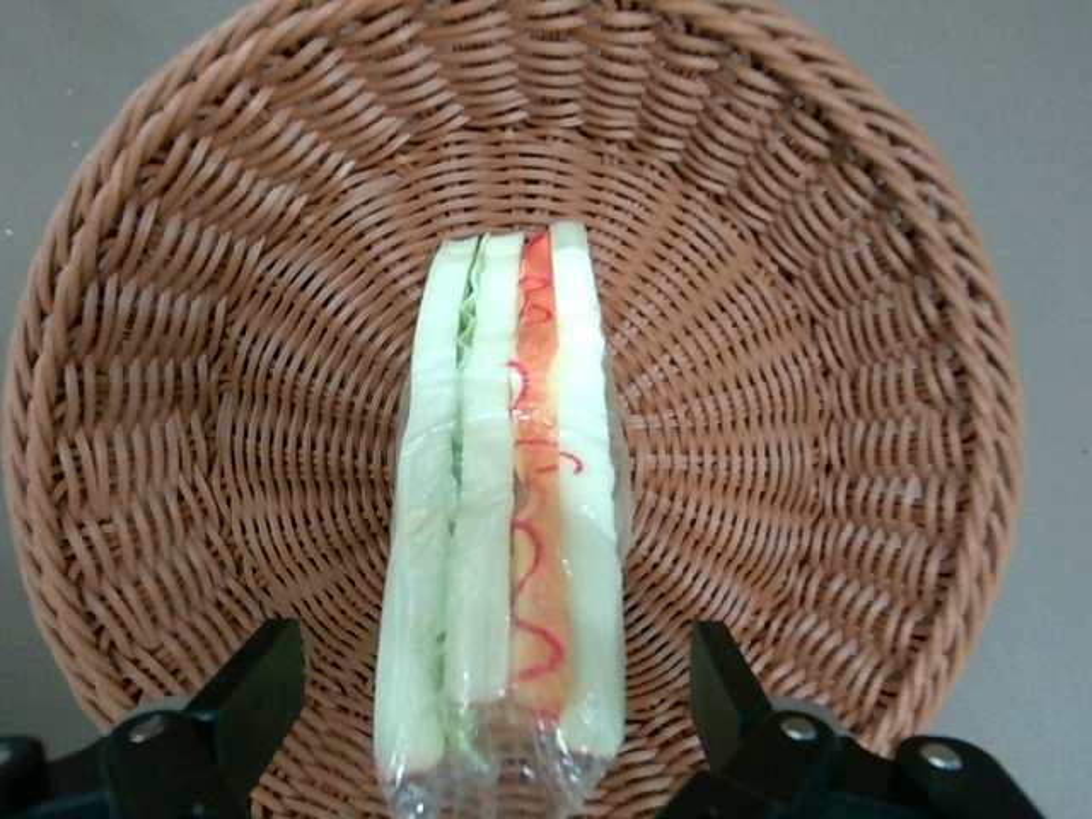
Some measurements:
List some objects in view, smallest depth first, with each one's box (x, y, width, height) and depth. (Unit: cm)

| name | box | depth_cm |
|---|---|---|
| wrapped sandwich | [374, 222, 256, 595] | 12.6 |
| brown wicker basket | [5, 0, 1015, 816] | 22.8 |

